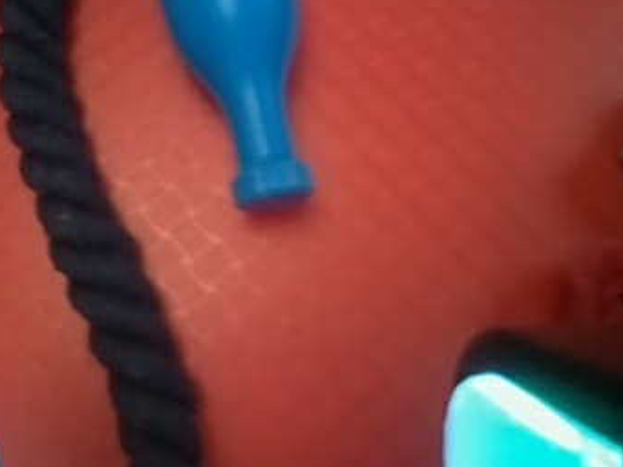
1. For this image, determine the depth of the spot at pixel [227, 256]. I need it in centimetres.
14.4
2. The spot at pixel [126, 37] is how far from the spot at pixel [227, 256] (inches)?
2.5
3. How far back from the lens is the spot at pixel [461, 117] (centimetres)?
15.7
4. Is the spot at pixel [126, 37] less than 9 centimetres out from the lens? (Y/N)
N
